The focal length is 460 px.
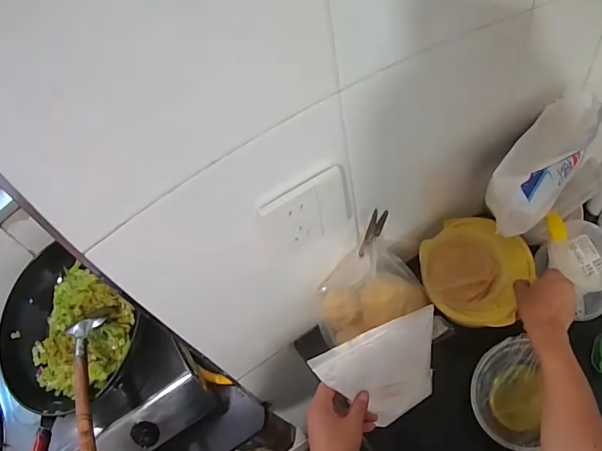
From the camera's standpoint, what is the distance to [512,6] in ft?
1.27

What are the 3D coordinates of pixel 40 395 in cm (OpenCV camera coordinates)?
(-48.6, 28.7, 68.8)

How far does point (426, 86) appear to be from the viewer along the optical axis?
43.2 centimetres

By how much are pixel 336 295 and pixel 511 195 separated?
0.25 m

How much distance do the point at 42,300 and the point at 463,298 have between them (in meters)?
0.74

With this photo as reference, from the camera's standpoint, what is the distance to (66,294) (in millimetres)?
812

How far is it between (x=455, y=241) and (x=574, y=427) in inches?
11.92

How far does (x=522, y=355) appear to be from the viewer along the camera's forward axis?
1.816ft

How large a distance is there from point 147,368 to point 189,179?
525 mm

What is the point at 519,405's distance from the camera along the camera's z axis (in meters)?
0.59

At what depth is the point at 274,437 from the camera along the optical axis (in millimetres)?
1107

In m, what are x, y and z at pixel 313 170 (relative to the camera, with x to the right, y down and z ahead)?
(0.011, -0.051, 0.419)

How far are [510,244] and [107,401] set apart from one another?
0.75 m

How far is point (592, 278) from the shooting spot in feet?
1.79

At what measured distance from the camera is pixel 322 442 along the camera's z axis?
0.45 m

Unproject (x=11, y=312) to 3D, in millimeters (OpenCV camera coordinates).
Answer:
(-577, 148, 754)

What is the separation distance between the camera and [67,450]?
27.92 inches
